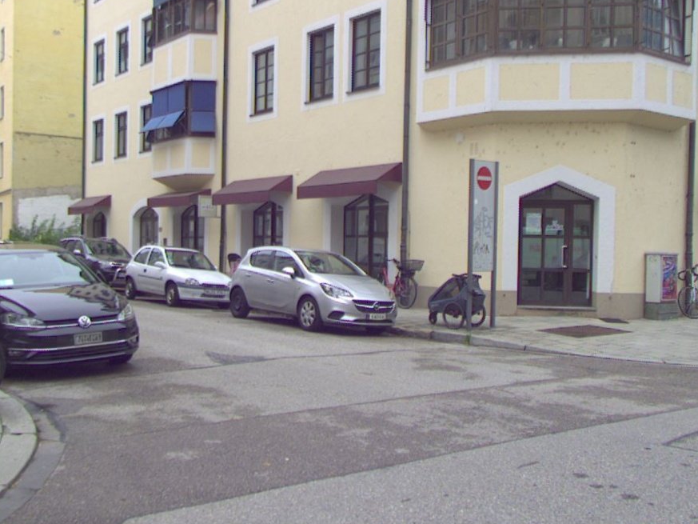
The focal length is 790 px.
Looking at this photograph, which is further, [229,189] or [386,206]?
[229,189]

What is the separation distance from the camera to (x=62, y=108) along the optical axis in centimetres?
4286

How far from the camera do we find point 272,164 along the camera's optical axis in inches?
893

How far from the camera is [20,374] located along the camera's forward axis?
8.63 metres

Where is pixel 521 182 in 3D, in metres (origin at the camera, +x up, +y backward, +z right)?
(1.58, -16.71, 3.47)

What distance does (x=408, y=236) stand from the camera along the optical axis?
60.6 ft

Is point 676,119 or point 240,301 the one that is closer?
point 240,301

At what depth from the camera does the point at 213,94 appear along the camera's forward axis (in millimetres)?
24972

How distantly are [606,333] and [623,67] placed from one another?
527 cm

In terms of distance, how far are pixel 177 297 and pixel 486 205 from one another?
747cm

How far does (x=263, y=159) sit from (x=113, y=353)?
14.8 meters

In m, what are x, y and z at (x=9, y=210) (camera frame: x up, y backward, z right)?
(2.72, -41.45, -18.51)

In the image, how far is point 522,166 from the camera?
16.7m

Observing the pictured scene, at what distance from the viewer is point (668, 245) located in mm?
17514

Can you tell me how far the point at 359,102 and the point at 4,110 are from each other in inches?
1201

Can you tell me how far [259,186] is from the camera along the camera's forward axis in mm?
21964

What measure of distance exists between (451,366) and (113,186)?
23.7 meters

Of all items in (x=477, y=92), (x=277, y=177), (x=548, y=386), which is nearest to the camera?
(x=548, y=386)

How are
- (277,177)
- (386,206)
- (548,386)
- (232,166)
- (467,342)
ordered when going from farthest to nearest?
1. (232,166)
2. (277,177)
3. (386,206)
4. (467,342)
5. (548,386)

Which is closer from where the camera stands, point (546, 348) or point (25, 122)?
point (546, 348)

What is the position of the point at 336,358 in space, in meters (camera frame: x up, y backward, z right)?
(-1.21, -10.42, -0.19)

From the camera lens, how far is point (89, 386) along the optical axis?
802 centimetres

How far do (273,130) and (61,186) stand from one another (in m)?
24.5
